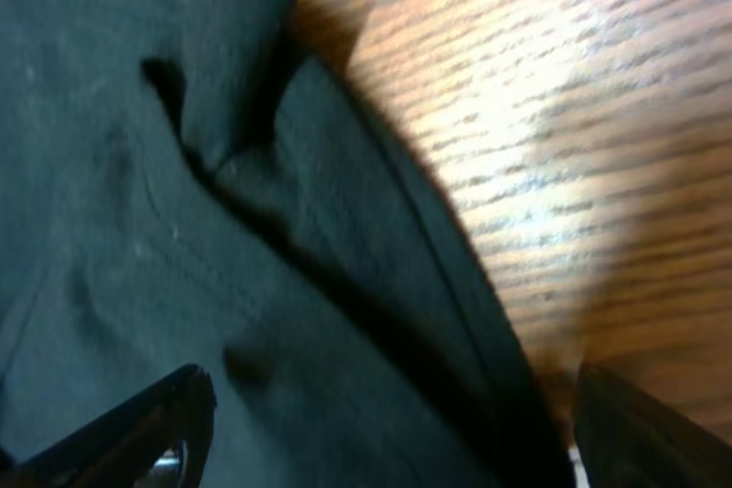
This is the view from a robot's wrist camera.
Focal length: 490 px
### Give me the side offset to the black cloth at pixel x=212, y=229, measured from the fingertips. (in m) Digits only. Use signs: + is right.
-0.044

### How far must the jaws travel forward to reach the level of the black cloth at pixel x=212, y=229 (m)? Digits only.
0.035

